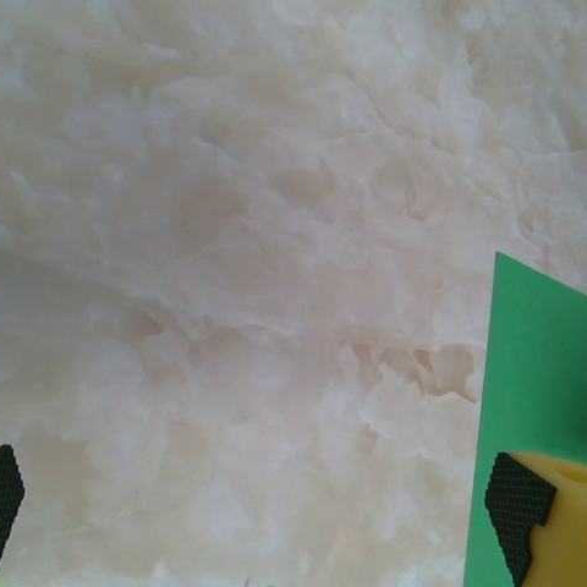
How far ahead of your fingertips is the green paper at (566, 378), counting only the way the gripper faces?
Options: 15.9 cm | 9.9 cm
Answer:
15.9 cm
is the green paper more right than the gripper fingers
Options: No | Yes
Answer:
Yes
